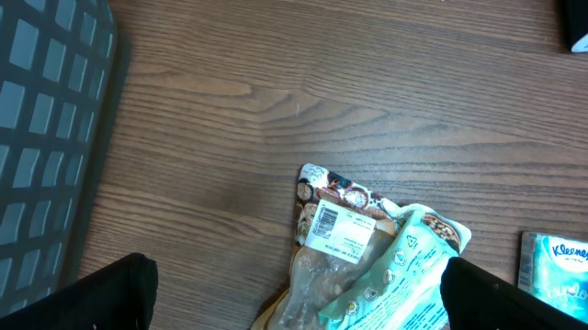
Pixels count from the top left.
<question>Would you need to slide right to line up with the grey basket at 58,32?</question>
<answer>No</answer>
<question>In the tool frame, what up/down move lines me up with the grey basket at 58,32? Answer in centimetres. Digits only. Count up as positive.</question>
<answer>6.6</answer>
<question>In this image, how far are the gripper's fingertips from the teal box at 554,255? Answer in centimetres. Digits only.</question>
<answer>26.5</answer>
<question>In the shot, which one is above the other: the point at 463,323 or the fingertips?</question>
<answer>The fingertips</answer>
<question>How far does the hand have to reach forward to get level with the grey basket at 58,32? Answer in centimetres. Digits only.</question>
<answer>13.6</answer>
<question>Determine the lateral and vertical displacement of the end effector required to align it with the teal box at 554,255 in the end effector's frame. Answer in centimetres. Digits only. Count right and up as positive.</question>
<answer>[21.5, -10.2]</answer>
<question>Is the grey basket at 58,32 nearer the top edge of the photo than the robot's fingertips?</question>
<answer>Yes</answer>
